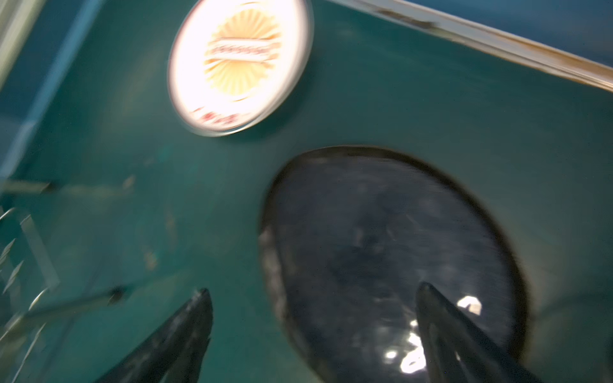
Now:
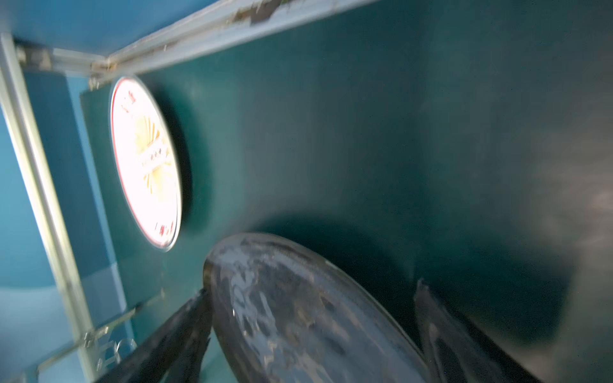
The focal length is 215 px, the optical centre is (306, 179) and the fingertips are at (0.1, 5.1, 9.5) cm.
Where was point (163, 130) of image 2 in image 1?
[297, 38]
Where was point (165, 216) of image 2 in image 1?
[225, 107]
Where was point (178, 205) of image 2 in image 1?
[268, 105]
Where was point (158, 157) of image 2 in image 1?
[250, 54]
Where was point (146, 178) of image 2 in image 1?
[212, 62]
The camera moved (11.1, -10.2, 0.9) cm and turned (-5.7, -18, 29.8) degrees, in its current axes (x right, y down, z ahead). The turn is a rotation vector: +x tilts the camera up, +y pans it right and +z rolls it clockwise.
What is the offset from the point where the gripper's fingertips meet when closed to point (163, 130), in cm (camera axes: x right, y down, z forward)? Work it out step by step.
Same point in image 1: (297, 38)
Lens distortion: small
With the camera's turn undone = (297, 38) rotated by (5.7, 18, -29.8) degrees = (285, 16)
Parallax in x = 285 − 163 = 122 px
Pixels from centre = 285 − 306 = -21 px
Depth = (focal length × move right − pixels from centre × move ahead) / parallax = (215 × 11.1 − (-21) × 0.9) / 122 = (2386.5 − (-18.9)) / 122 = 2405.4 / 122 = 19.7 cm
Right of the camera ≈ -13.1 cm
Down from the camera ≈ -4.2 cm
From the fingertips = (right, down, depth) − fingertips = (-13.1, -4.2, 19.7) − (0.1, 5.1, 9.5) = (-13.2, -9.3, 10.2) cm
Between the fingers? no
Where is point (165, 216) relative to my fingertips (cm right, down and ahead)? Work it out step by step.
Same point in image 1: (225, 107)
Lens distortion: small
With the camera's turn undone = (225, 107) rotated by (5.7, 18, -29.8) degrees = (264, 122)
Parallax in x = 264 − 165 = 99 px
Pixels from centre = 264 − 306 = -42 px
Depth = (focal length × move right − pixels from centre × move ahead) / parallax = (215 × 11.1 − (-42) × 0.9) / 99 = (2386.5 − (-37.8)) / 99 = 2424.3 / 99 = 24.5 cm
Right of the camera ≈ -16.1 cm
Down from the camera ≈ 4.0 cm
From the fingertips = (right, down, depth) − fingertips = (-16.1, 4.0, 24.5) − (0.1, 5.1, 9.5) = (-16.2, -1.1, 15.0) cm
Between the fingers? no
